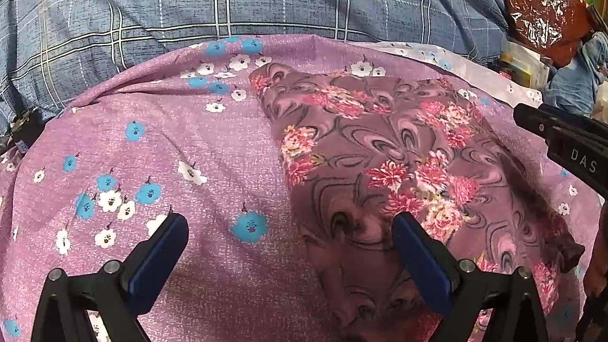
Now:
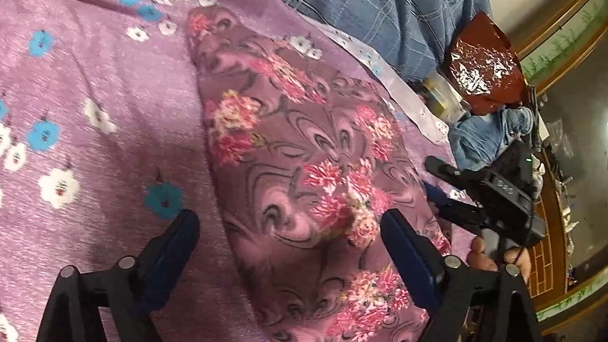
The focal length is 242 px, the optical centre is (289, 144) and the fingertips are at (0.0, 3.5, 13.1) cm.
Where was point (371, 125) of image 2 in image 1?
[443, 117]
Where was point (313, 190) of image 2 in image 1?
[378, 191]
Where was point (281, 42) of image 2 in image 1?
[335, 73]
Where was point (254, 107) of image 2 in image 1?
[310, 133]
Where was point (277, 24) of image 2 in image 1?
[334, 60]
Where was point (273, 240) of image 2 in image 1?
[344, 245]
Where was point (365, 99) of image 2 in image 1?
[432, 95]
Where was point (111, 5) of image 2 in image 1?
[185, 91]
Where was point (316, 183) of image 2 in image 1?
[380, 184]
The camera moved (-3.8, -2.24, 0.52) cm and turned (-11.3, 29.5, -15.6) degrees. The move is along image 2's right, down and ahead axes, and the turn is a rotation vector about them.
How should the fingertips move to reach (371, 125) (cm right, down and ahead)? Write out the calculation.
Same point in image 1: (443, 117)
Lens distortion: too large to triangulate
Depth ≈ 21.2 cm
Right of the camera ≈ 7.5 cm
Down from the camera ≈ -1.8 cm
From the fingertips = (right, down, depth) − fingertips = (7.5, -1.8, 21.2) − (0.0, 3.5, 13.1) = (7.5, -5.3, 8.1) cm
If I closed now, would that point be between the fingertips? no
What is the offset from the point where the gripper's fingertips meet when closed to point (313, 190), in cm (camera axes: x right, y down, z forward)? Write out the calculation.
Same point in image 1: (378, 191)
Lens distortion: small
With the camera's turn undone = (378, 191) rotated by (11.3, -29.5, 15.6) degrees = (241, 145)
Parallax in x = 241 − 313 = -72 px
Pixels from centre = 241 − 289 = -48 px
Depth = (focal length × move right − pixels from centre × move ahead) ÷ parallax = (242 × (-3.8) − (-48) × 0.52) ÷ (-72) = (-919.6 − (-24.96)) ÷ (-72) = -894.64 ÷ (-72) = 12.4 cm
Right of the camera = (x − centre x) × depth ÷ focal length = (313 − 289) × 12.4 ÷ 242 = 1.2 cm
Down from the camera = (y − centre y) × depth ÷ focal length = (190 − 144) × 12.4 ÷ 242 = 2.4 cm
From the fingertips = (right, down, depth) − fingertips = (1.2, 2.4, 12.4) − (0.0, 3.5, 13.1) = (1.2, -1.1, -0.7) cm
If I closed now, would that point be between the fingertips? maybe
